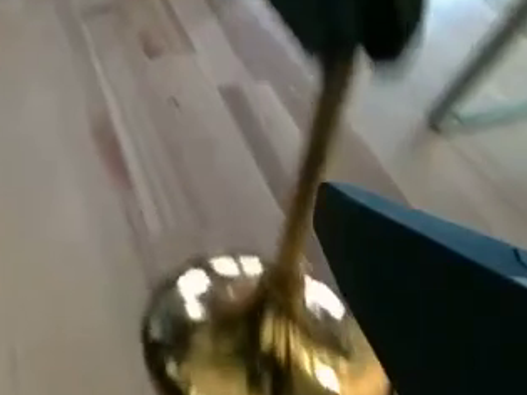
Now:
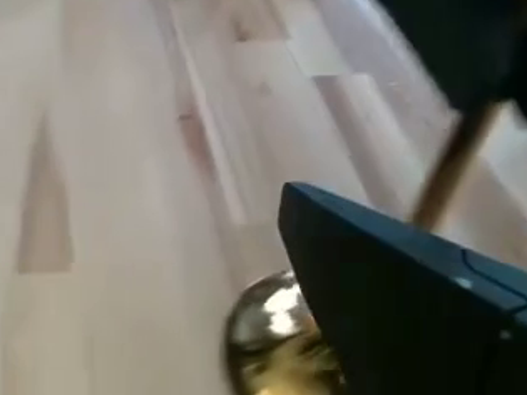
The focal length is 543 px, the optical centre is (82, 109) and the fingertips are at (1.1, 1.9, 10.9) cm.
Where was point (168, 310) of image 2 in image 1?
[92, 320]
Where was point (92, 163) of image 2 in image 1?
[11, 183]
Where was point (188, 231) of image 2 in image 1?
[107, 243]
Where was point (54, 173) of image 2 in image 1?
out of view
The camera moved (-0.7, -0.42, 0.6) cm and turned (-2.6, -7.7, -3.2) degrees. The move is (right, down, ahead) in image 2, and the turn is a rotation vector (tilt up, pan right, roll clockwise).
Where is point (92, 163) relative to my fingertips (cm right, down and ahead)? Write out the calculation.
In image 1: (11, 183)
Lens distortion: small
Without the rotation = (11, 183) rotated by (2.6, 7.7, 3.2) degrees = (81, 155)
Shift in x = 81 - 92 = -11 px
Pixels from centre = 81 - 82 = -1 px
Depth = (focal length * move right - pixels from centre * move ahead) / shift = (543 * (-0.7) - (-1) * 0.6) / (-11) = (-380.1 - (-0.6)) / (-11) = -379.5 / (-11) = 34.5 cm
Right of the camera = (x - centre x) * depth / focal length = (92 - 82) * 34.5 / 543 = 0.6 cm
Down from the camera = (y - centre y) * depth / focal length = (163 - 109) * 34.5 / 543 = 3.4 cm
Offset = (right, down, depth) - fingertips = (0.6, 3.4, 34.5) - (1.1, 1.9, 10.9) = (-0.5, 1.5, 23.6) cm
Between the fingers? no
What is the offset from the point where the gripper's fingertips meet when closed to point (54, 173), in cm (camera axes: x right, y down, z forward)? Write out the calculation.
In image 1: out of view, so can't triangulate
Depth ~ 33.4 cm
Right of the camera = (x - centre x) * depth / focal length = (54 - 82) * 33.4 / 543 = -1.7 cm
Down from the camera = (y - centre y) * depth / focal length = (173 - 109) * 33.4 / 543 = 3.9 cm
Offset = (right, down, depth) - fingertips = (-1.7, 3.9, 33.4) - (1.1, 1.9, 10.9) = (-2.8, 2.0, 22.5) cm
Between the fingers? no
